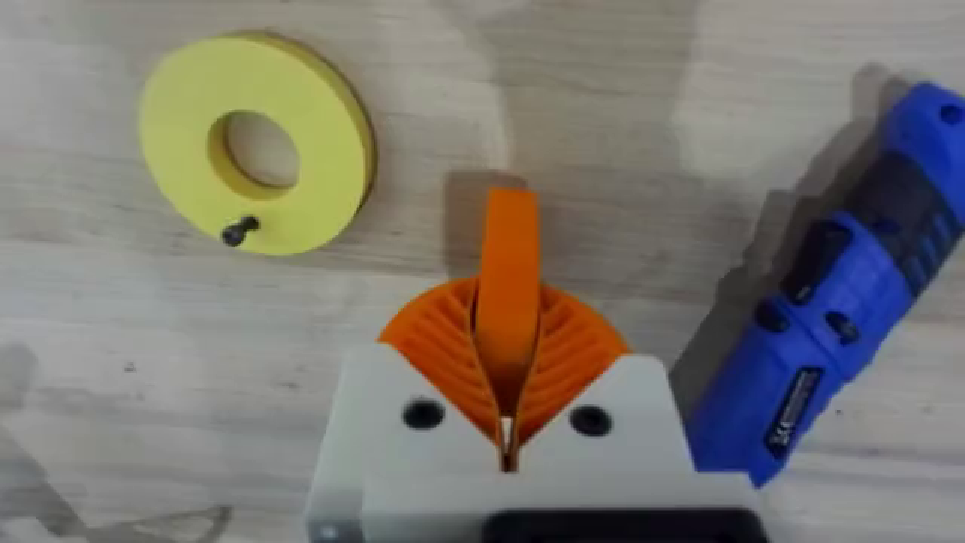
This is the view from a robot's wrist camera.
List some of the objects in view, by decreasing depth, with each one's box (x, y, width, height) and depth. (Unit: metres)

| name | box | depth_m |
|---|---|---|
| black screw | [755, 300, 35, 33] | 0.234 |
| black screw | [222, 216, 39, 31] | 0.223 |
| black screw | [825, 311, 34, 34] | 0.220 |
| blue cordless screwdriver | [686, 84, 279, 402] | 0.212 |
| yellow ring | [139, 35, 235, 220] | 0.212 |
| black screw | [403, 398, 42, 33] | 0.117 |

